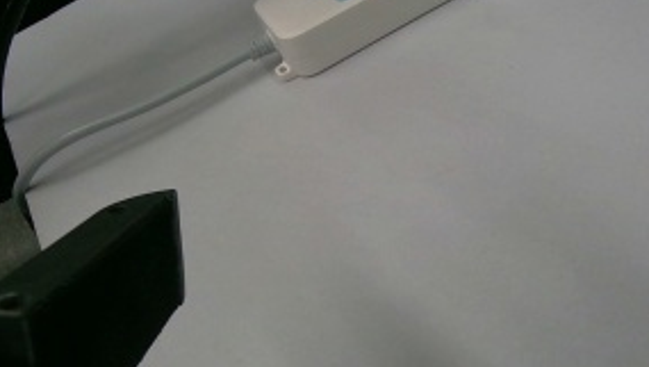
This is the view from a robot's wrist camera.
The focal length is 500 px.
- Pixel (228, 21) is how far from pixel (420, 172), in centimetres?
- around 22.5 cm
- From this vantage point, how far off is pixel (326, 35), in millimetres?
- around 266 mm
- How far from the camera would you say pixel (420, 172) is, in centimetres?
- around 20.7 cm
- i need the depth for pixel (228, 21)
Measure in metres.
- around 0.367 m
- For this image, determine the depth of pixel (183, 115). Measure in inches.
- around 12.1 in
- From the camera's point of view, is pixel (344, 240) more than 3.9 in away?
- yes
